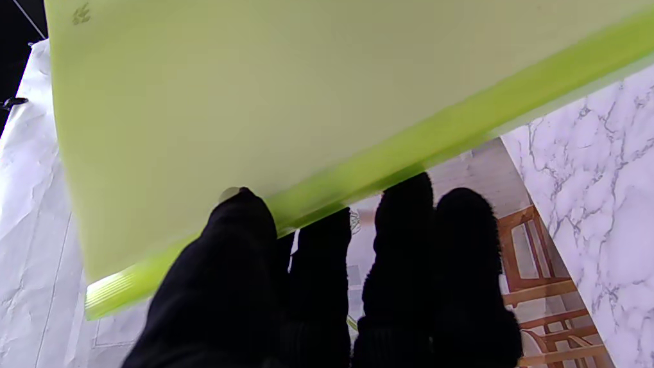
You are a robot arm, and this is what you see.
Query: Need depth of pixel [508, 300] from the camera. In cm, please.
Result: The camera is 59.6 cm from pixel [508, 300].
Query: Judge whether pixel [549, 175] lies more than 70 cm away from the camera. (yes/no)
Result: No.
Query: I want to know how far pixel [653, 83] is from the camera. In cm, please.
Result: Estimated at 29.7 cm.
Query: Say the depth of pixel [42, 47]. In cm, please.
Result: That's 95.3 cm.
